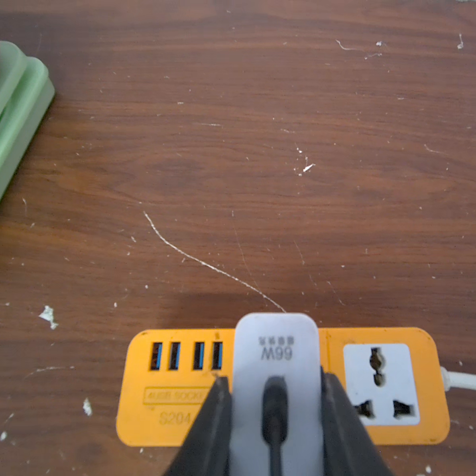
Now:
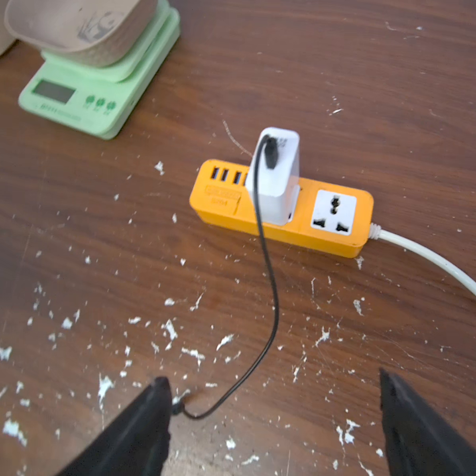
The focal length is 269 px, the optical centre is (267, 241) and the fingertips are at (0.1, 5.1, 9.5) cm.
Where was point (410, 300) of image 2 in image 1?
out of view
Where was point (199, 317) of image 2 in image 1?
out of view
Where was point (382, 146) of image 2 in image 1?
[381, 207]
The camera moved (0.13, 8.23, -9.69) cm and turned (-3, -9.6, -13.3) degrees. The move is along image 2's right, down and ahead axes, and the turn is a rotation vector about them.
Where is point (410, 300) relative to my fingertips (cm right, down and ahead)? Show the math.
In image 1: out of view, so can't triangulate
Estimated depth ~ 22.9 cm
Right of the camera ~ 12.2 cm
Down from the camera ~ 4.7 cm
From the fingertips = (right, down, depth) - fingertips = (12.2, 4.7, 22.9) - (0.1, 5.1, 9.5) = (12.1, -0.4, 13.4) cm
Would closing now pinch that exact spot? no
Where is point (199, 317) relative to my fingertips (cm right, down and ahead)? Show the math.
In image 1: out of view, so can't triangulate
Estimated depth ~ 24.4 cm
Right of the camera ~ -6.2 cm
Down from the camera ~ 6.5 cm
From the fingertips = (right, down, depth) - fingertips = (-6.2, 6.5, 24.4) - (0.1, 5.1, 9.5) = (-6.3, 1.4, 14.9) cm
Would closing now pinch that exact spot? no
